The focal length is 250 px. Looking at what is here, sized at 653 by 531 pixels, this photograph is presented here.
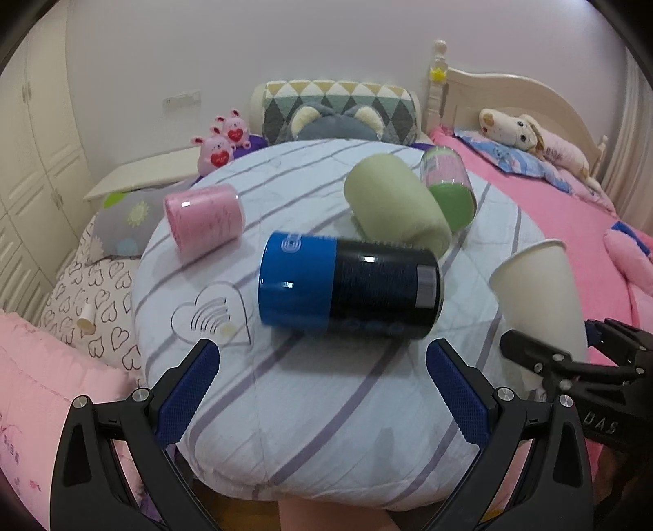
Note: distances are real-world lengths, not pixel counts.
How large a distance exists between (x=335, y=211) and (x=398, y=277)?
0.160 m

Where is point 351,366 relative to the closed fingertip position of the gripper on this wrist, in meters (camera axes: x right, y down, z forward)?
(0.020, 0.030, 0.026)

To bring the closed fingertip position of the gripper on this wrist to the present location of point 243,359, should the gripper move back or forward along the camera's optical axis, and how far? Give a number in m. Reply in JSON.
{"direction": "forward", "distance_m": 0.027}

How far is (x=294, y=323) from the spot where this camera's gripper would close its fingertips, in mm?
22

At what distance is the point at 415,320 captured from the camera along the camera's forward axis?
0.449 feet

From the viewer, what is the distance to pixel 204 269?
0.213 meters

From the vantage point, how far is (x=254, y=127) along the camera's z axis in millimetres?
928

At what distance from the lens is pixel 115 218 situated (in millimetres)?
795

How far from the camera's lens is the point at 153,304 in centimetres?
18.4

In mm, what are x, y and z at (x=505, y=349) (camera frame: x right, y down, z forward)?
(115, 50, 119)

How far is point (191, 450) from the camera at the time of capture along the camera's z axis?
11.2cm

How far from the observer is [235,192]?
216 mm

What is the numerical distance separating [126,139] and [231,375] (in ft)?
5.476

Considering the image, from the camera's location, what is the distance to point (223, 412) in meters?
0.131

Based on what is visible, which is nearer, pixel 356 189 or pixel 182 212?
pixel 182 212

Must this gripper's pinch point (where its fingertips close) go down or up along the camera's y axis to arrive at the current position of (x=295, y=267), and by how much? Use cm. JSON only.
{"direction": "up", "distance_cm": 3.5}

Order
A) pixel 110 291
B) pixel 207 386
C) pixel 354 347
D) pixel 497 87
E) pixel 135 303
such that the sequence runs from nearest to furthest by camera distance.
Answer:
pixel 207 386 → pixel 354 347 → pixel 135 303 → pixel 110 291 → pixel 497 87

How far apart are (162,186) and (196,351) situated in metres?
1.138

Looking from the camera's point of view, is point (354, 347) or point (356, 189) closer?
point (354, 347)

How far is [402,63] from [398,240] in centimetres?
118.4

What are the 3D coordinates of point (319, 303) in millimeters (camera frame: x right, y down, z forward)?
(-1, 20, 137)

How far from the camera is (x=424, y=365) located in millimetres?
155

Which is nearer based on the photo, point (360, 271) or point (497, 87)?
point (360, 271)

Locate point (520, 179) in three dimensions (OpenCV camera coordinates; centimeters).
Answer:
(81.3, -35.9, 74.0)

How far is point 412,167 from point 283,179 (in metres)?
0.215

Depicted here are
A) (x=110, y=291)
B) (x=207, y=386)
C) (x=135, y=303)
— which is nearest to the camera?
(x=207, y=386)

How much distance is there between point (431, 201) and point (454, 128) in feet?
3.960
